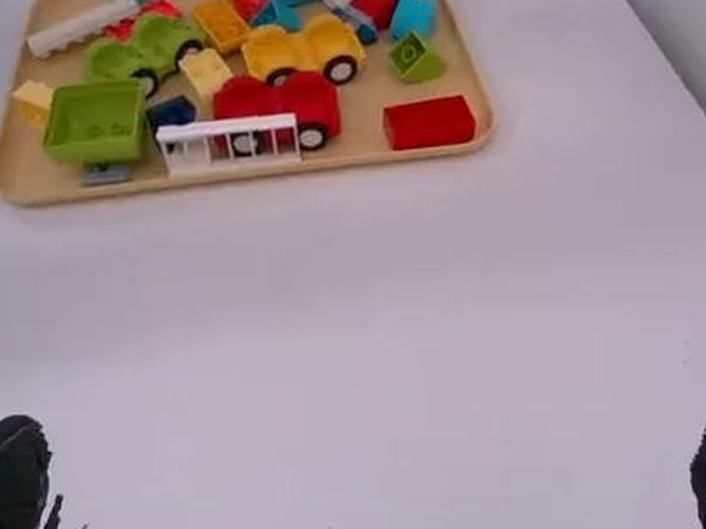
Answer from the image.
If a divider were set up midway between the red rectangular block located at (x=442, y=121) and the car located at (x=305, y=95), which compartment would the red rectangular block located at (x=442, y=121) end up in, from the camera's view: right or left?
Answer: right
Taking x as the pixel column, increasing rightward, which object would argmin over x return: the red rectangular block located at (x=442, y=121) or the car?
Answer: the car
